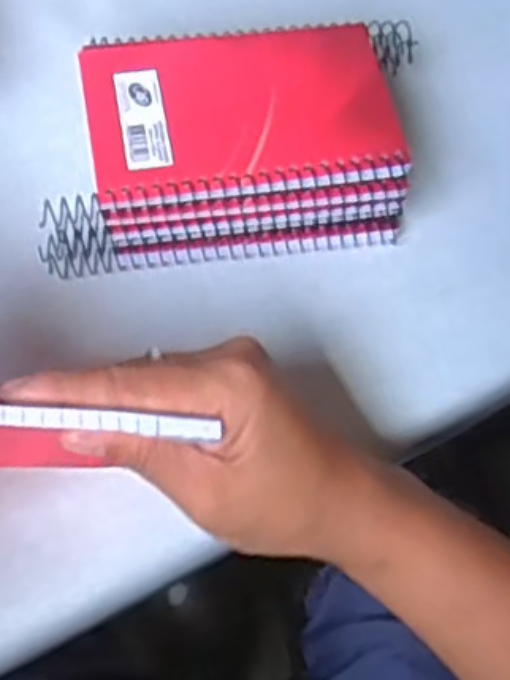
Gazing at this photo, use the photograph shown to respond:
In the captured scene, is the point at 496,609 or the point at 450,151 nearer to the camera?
the point at 496,609

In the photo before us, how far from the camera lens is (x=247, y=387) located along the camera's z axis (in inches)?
12.25

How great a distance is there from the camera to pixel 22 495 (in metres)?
0.365

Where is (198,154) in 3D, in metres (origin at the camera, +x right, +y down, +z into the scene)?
(-0.023, -0.077, 0.376)

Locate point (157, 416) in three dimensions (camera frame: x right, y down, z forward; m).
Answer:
(-0.032, 0.024, 0.307)

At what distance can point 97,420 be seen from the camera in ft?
0.996

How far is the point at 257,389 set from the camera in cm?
31.2

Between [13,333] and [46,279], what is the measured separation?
29 mm

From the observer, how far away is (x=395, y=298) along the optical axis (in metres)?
0.419

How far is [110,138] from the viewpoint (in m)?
0.377

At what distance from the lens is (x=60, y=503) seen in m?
0.367

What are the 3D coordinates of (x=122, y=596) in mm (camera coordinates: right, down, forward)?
(-52, 98, 366)

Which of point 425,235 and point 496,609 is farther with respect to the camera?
point 425,235

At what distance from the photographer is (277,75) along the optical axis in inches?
15.64

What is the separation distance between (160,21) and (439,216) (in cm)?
17.8

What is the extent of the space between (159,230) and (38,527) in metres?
0.127

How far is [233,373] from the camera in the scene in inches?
12.23

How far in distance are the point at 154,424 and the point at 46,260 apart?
127 millimetres

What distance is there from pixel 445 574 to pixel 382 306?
126 mm

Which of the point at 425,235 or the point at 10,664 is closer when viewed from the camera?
the point at 10,664

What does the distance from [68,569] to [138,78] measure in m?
0.203
